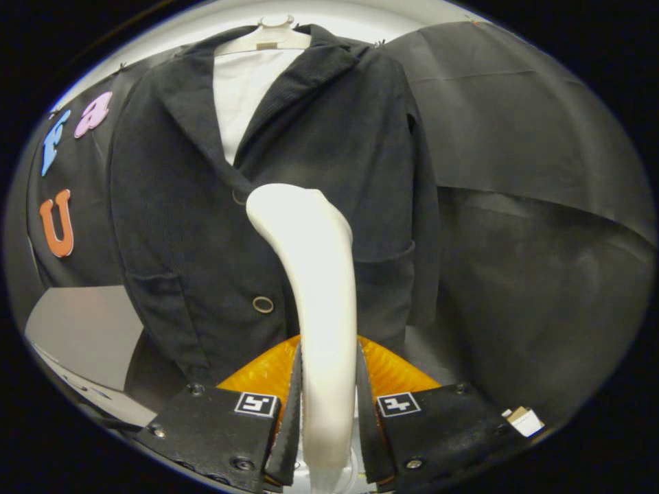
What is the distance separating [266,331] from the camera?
0.713 ft

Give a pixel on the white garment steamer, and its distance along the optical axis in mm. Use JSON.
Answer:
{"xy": [317, 274], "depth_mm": 121}

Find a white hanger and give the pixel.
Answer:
(272,34)

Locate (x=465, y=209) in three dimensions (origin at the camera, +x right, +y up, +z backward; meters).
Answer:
(0.322, 0.104, -0.449)

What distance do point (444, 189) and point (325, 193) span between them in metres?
0.42

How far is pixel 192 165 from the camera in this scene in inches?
6.20

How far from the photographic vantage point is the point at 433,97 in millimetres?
419

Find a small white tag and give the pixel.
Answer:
(525, 420)

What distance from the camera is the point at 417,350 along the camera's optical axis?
2.459 feet

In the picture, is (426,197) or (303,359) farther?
(426,197)

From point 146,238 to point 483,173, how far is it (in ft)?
1.94

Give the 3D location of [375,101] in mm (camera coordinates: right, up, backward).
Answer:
(51, 192, -194)

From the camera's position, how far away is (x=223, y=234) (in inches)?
7.29

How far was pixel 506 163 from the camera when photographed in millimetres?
318

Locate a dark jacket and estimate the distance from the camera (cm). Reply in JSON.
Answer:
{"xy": [327, 137], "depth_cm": 19.1}

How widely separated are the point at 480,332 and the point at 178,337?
0.67 metres

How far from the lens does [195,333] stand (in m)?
0.20

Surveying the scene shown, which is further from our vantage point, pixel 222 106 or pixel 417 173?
pixel 417 173

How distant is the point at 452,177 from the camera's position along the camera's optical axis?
1.459 feet

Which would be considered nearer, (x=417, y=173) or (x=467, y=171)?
(x=417, y=173)

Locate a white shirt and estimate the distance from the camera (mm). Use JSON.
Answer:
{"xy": [245, 96], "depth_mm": 161}

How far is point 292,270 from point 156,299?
0.584ft
